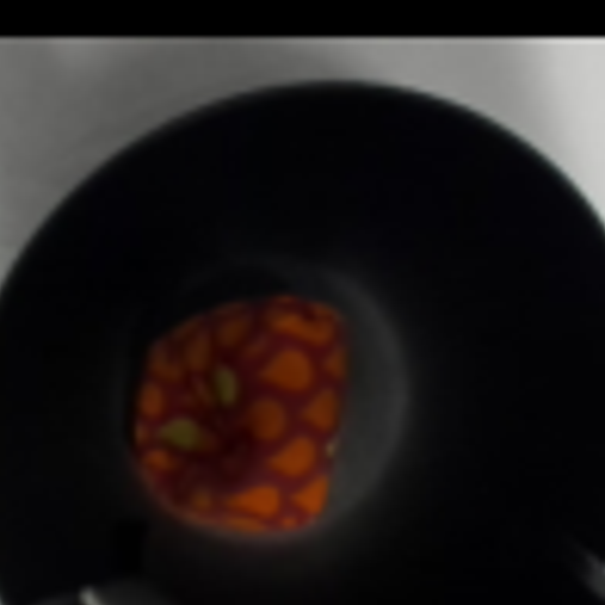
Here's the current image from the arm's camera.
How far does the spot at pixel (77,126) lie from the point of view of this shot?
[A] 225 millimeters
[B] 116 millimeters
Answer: A
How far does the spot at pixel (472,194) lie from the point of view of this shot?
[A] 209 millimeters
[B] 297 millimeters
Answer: A
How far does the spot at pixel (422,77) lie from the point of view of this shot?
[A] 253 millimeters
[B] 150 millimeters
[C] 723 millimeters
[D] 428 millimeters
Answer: A
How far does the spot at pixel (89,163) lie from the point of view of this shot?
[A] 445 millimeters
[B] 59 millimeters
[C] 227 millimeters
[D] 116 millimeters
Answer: C
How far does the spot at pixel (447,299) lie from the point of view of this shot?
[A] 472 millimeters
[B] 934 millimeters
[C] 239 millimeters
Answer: C
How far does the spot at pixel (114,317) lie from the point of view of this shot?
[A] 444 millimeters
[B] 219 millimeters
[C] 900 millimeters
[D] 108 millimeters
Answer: B
